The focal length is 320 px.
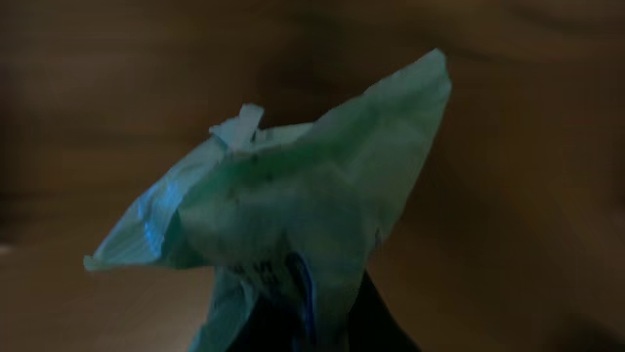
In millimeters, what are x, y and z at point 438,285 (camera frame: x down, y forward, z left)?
(69, 197, -81)

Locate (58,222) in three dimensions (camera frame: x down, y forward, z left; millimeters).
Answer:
(27, 179, 143)

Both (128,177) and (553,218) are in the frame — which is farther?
(553,218)

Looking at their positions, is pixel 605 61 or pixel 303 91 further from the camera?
pixel 605 61

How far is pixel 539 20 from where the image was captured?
22.6 centimetres

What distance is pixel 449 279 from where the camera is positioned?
0.20m

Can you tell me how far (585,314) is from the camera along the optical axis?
205 mm

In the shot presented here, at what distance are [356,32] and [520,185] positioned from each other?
149mm

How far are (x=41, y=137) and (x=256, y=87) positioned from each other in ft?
0.42

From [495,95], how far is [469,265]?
116 mm

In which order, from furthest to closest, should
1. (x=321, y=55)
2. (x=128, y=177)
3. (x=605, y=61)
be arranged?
(x=605, y=61) → (x=321, y=55) → (x=128, y=177)

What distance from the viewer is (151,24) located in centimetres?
19.6

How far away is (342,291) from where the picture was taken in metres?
0.07

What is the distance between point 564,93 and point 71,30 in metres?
0.33

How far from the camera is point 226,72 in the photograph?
19.8 centimetres

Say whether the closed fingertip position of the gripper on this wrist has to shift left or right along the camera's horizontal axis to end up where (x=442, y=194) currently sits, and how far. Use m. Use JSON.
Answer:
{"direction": "right", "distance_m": 0.086}

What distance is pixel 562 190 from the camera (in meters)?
0.21

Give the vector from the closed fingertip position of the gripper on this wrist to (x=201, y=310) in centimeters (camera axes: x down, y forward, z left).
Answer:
(4.3, 8.7, 6.2)

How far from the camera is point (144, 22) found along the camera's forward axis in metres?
0.20

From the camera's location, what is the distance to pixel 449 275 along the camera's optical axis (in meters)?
0.20

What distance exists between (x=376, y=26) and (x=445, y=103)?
69mm

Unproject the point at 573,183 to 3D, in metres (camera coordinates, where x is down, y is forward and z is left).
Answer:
(0.006, 0.215, -0.181)

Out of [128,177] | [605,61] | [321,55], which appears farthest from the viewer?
[605,61]

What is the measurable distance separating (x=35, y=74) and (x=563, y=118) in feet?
1.12

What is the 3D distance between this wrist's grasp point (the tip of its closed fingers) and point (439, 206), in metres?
0.14

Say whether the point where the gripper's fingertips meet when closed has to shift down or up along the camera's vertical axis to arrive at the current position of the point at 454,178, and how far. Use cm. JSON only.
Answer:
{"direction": "up", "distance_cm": 3.2}
